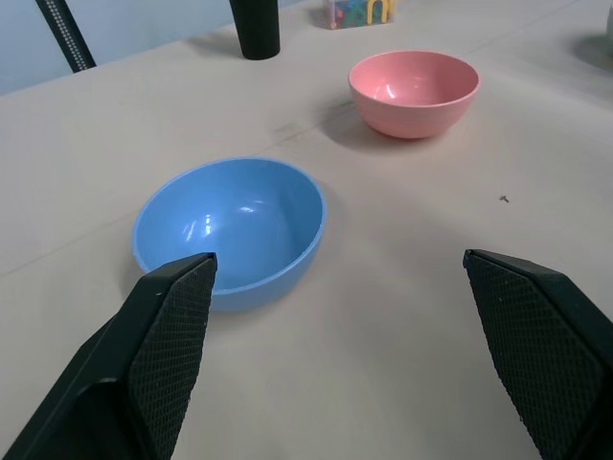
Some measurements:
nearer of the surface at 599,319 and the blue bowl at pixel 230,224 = surface at 599,319
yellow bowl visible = N.
